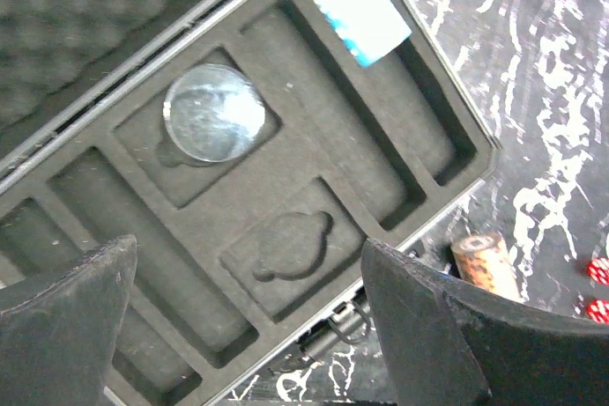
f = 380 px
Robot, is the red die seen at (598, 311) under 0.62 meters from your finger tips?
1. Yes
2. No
1
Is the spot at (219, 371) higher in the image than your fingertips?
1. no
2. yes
1
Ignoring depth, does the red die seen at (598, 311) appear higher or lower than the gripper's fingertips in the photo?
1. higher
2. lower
2
